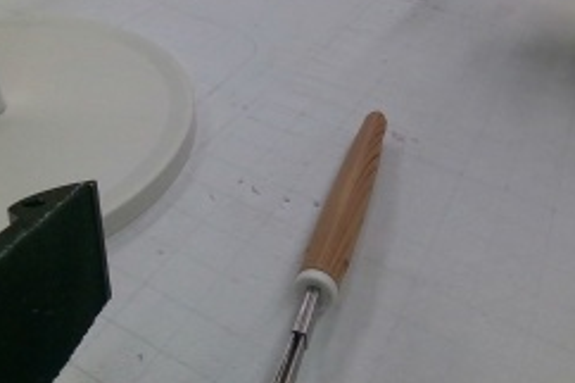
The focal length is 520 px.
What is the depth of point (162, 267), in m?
0.214
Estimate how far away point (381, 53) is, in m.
0.367
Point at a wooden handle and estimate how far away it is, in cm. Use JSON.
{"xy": [340, 217], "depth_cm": 21.3}
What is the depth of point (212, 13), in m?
0.392
